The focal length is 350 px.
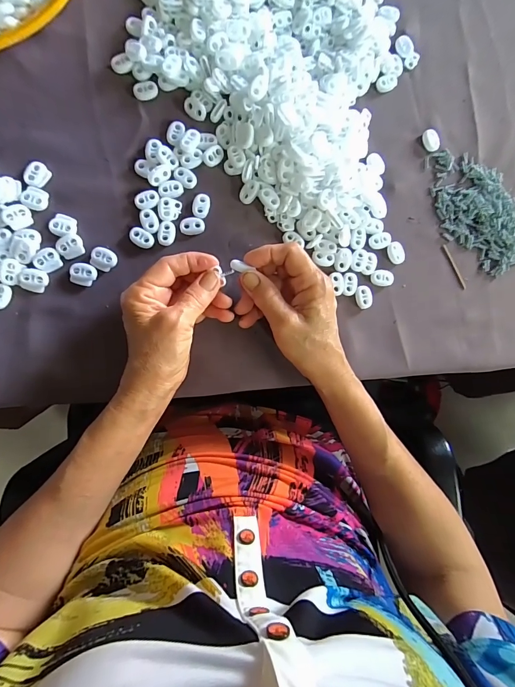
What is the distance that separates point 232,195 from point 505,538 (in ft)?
2.72

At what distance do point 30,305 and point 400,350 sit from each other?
0.35 m

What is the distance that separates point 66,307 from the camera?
0.30 metres

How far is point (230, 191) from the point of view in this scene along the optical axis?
33.2 cm

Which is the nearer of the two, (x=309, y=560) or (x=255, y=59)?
(x=309, y=560)

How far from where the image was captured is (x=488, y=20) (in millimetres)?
389

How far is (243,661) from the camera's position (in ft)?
0.49

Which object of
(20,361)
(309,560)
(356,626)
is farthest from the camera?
(20,361)

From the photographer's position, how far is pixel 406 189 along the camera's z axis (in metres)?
0.36

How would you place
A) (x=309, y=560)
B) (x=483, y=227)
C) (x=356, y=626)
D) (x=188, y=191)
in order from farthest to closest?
1. (x=483, y=227)
2. (x=188, y=191)
3. (x=309, y=560)
4. (x=356, y=626)

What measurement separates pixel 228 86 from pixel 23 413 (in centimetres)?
47.1

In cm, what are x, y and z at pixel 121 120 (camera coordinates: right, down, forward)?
(-12.6, -20.7, 32.2)

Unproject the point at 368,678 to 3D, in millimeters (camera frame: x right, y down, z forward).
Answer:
(52, 157, 162)

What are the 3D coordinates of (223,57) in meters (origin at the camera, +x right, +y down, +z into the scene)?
(-0.031, -0.262, 0.317)

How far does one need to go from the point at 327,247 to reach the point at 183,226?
0.454 ft

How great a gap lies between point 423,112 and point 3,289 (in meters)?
0.45

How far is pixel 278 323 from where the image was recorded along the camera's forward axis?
0.892 feet

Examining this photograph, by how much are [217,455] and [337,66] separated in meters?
0.39

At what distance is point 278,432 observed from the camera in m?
0.37

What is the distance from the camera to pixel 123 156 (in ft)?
1.05

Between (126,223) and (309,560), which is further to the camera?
(126,223)

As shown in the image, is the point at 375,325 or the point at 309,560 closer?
the point at 309,560

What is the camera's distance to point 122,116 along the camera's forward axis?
32.3 cm
